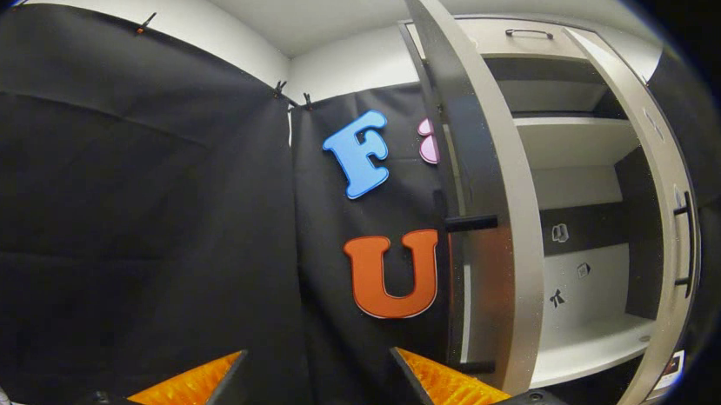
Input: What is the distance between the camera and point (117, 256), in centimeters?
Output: 39.1 centimeters
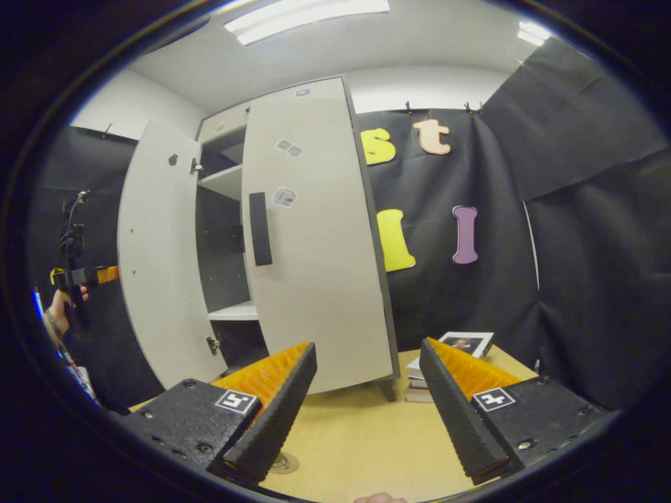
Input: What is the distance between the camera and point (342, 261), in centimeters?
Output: 46.2 centimeters
